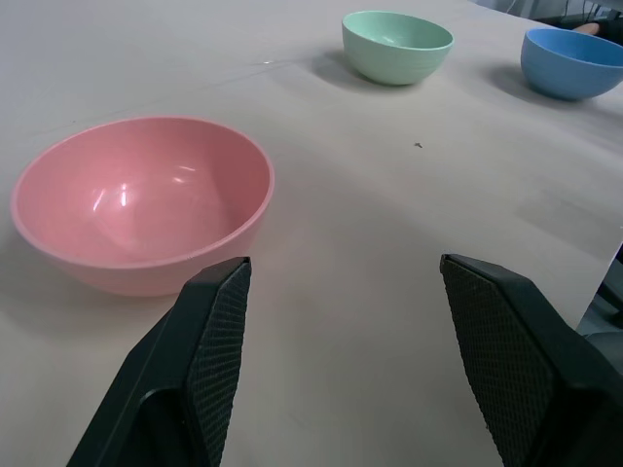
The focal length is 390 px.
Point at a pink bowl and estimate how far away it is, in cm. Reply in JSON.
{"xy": [141, 199], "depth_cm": 25.3}
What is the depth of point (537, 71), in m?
0.441
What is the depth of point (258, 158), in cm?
23.0
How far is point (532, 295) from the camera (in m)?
0.072
